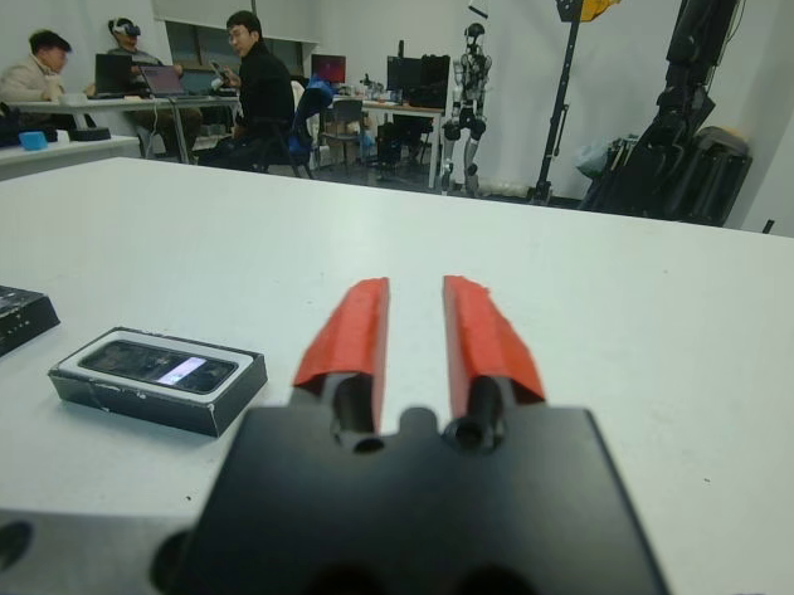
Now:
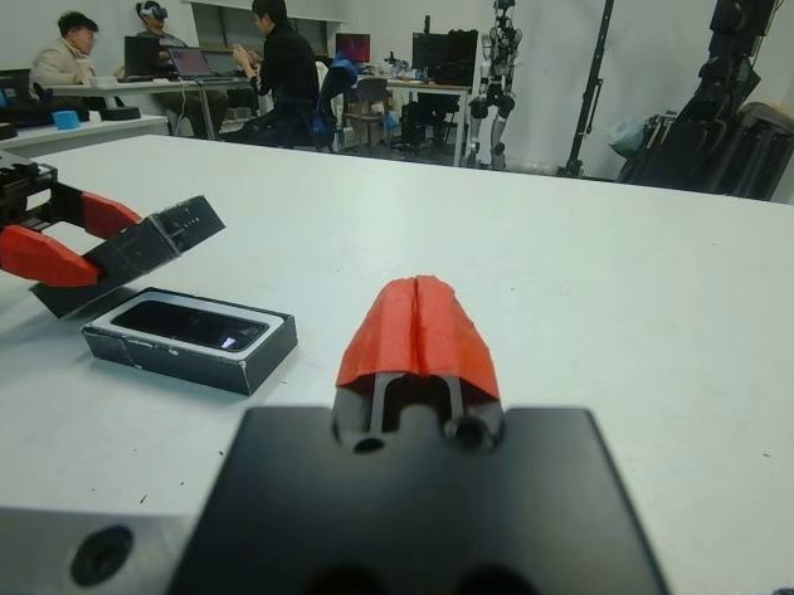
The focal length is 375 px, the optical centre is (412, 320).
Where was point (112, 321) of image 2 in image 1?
[79, 363]
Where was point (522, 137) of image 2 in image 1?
[494, 158]
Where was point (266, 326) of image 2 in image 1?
[235, 365]
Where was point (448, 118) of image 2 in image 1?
[423, 138]
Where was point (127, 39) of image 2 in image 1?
[98, 56]
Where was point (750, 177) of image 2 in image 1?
[707, 198]
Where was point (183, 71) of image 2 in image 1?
[155, 88]
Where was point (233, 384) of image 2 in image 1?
[201, 426]
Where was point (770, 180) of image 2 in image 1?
[727, 200]
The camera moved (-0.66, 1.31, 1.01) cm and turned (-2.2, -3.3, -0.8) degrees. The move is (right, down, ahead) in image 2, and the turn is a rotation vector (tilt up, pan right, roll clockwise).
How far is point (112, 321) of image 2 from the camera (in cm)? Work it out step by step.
Match in image 1: (79, 363)
Lens distortion: small
Corrected for the turn = (79, 363) rotated by (2.2, 3.3, 0.8) degrees = (116, 343)
Shift in y = 343 - 321 = 22 px
Pixels from centre = 343 - 320 = 23 px
Depth = (focal length * move down - pixels from centre * move ahead) / shift = (375 * 1.31 - 23 * 1.01) / 22 = (491.25 - 23.23) / 22 = 468.02 / 22 = 21.3 cm
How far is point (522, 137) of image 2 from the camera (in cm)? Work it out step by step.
Match in image 1: (494, 158)
Lens distortion: small
Corrected for the turn = (494, 158) rotated by (2.2, 3.3, 0.8) degrees = (521, 139)
Shift in y = 139 - 137 = 2 px, too small to triangulate
Depth ~ 314.2 cm
